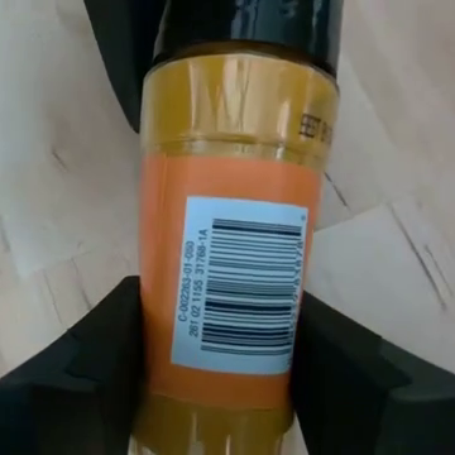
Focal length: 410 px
- Which way should the gripper move sideways to line up with the dark cap near (293, 24), left or right?
a) left b) right
- b) right
- Does the distance from the fingertips to the barcode label, in a straight line, come to more than 20 mm?
a) Yes b) No
- a) Yes
- Approaching the dark cap near (293, 24): gripper up or down in frame?
a) up b) down
- a) up
